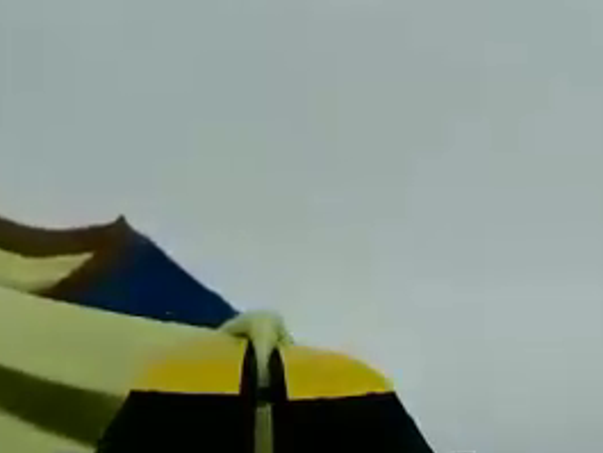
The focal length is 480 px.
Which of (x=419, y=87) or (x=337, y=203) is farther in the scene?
(x=419, y=87)

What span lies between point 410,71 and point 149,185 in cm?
16.3

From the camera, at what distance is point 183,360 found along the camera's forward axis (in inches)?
4.08

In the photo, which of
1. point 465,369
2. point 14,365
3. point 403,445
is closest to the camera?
point 403,445

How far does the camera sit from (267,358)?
0.116 m

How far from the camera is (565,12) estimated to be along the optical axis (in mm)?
288

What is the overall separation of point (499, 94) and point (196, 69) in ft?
0.617

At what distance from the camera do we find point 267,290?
201 millimetres

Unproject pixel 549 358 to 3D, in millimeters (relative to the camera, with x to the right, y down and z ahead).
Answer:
(97, 56, 168)

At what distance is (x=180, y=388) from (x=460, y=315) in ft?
0.415

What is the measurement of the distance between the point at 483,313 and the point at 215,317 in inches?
4.23

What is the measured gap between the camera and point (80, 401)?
0.140 metres

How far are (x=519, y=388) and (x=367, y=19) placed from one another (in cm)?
25.0

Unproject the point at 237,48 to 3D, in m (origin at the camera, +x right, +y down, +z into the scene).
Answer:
(-0.042, -0.116, 0.301)

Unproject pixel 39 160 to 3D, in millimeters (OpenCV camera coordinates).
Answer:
(-159, -35, 262)

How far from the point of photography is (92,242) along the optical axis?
0.220 m

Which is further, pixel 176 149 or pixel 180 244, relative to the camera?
pixel 176 149

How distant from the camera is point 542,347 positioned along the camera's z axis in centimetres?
17.1

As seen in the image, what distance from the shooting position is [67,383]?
0.446 feet

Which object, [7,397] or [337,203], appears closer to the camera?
[7,397]

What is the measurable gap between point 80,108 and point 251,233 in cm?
16.0

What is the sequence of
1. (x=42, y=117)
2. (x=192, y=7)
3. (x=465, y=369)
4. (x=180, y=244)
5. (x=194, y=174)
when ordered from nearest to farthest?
(x=465, y=369) < (x=180, y=244) < (x=194, y=174) < (x=42, y=117) < (x=192, y=7)

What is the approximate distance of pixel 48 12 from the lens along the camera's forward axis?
14.93 inches
